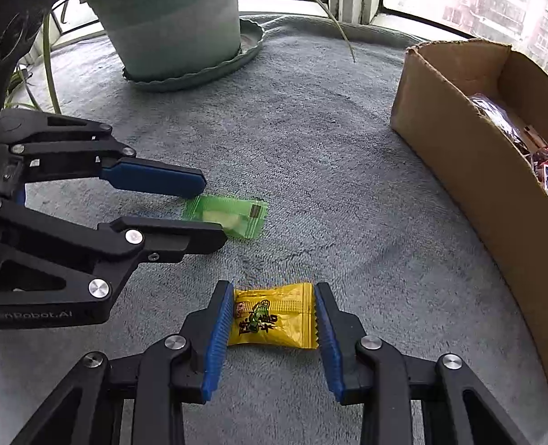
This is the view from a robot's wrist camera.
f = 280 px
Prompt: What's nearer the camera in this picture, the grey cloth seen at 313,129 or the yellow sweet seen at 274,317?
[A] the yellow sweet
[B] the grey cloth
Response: [A] the yellow sweet

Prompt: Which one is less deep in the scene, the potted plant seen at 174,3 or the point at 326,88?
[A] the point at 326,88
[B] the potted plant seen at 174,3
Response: [B] the potted plant seen at 174,3

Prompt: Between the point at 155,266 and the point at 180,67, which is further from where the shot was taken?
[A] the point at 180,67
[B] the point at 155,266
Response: [A] the point at 180,67

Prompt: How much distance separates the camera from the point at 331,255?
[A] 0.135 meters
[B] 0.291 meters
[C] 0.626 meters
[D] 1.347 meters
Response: [A] 0.135 meters

